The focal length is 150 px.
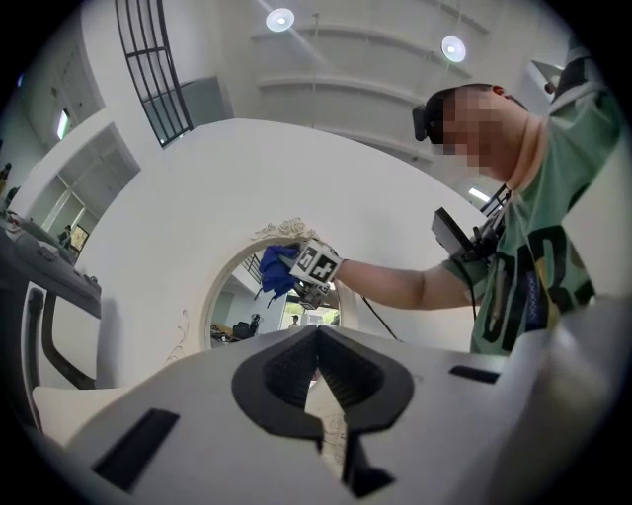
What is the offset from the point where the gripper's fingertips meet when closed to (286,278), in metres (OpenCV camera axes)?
(-0.085, 0.020, 0.293)

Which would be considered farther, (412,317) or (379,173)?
(379,173)

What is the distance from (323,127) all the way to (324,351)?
501.6 cm

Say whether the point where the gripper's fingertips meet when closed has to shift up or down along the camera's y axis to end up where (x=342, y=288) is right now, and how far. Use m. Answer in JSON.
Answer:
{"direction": "down", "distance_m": 0.071}

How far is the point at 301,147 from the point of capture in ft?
3.485

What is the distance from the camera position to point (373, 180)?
0.864 metres

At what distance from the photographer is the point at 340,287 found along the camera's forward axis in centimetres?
49.7

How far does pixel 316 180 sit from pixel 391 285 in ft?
2.353

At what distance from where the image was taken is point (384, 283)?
37.2 centimetres

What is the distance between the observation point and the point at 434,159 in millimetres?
3458

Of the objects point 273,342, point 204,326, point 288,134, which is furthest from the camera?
point 288,134

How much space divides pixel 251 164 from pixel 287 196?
19.08 inches

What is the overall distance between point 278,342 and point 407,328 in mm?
561

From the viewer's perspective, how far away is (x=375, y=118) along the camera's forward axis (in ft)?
10.337

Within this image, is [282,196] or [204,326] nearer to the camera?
[204,326]

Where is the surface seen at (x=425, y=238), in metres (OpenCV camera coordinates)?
(0.563, -0.071, 0.659)

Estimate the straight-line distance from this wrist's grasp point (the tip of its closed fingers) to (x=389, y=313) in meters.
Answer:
0.482

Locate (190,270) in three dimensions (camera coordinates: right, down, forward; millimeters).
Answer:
(-515, 78, 508)

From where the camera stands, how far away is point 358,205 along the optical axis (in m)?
0.732

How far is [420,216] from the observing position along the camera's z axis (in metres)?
0.734

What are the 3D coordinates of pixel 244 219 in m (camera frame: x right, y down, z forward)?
(-0.330, -0.153, 0.652)

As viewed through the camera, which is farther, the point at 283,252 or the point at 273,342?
the point at 283,252

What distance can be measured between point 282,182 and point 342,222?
425mm

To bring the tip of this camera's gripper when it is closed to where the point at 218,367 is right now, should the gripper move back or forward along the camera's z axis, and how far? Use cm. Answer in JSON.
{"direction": "back", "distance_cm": 5.9}

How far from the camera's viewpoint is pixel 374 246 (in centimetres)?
61.1

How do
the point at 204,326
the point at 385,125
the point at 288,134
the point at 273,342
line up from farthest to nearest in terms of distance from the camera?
the point at 385,125 → the point at 288,134 → the point at 204,326 → the point at 273,342

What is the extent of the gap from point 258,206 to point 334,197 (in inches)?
15.38
